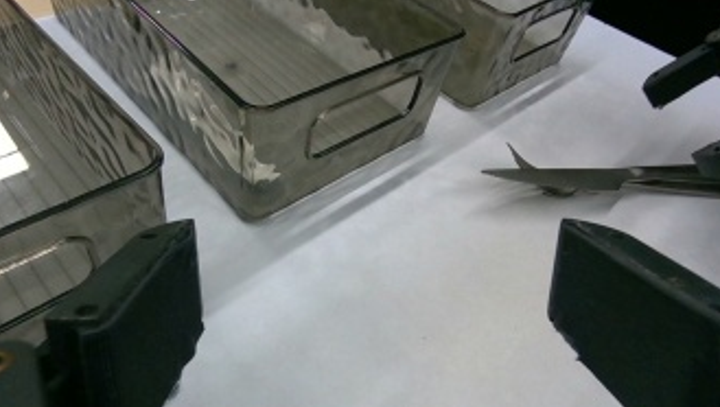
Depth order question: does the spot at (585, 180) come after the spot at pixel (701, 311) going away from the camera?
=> Yes
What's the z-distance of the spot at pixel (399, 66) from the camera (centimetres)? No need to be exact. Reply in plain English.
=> Seen from the camera, the spot at pixel (399, 66) lies at a depth of 25 cm.
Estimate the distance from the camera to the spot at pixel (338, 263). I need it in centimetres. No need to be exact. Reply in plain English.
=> The spot at pixel (338, 263) is at a depth of 25 cm.
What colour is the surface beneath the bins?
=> White, with a slight bluish tint.
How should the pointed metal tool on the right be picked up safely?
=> Grip it away from its pointed metal tips, which could scratch or pierce something.
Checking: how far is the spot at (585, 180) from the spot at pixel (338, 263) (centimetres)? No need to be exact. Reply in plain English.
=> The spot at pixel (338, 263) lies at a distance from the spot at (585, 180) of about 17 cm.
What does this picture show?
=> Three see-through smoky grey plastic bins with handle cut-outs sit on a pale surface beside a pointed metal tool, with dark gripper fingers in the foreground.
